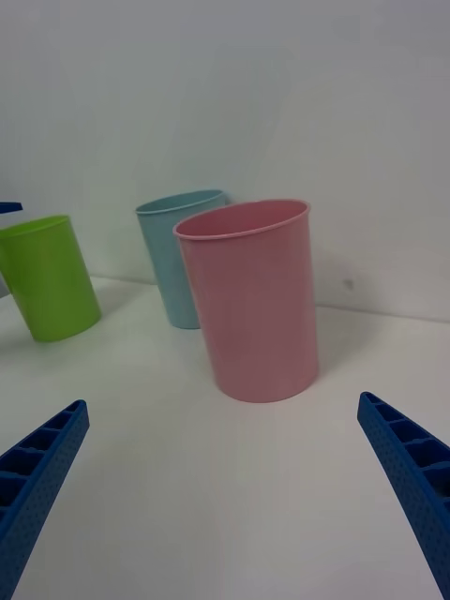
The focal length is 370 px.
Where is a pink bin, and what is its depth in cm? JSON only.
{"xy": [252, 300], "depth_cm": 38.7}
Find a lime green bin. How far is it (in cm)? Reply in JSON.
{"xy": [46, 277], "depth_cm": 67.7}
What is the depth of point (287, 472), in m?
0.36
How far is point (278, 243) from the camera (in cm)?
36.4
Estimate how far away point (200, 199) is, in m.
0.65
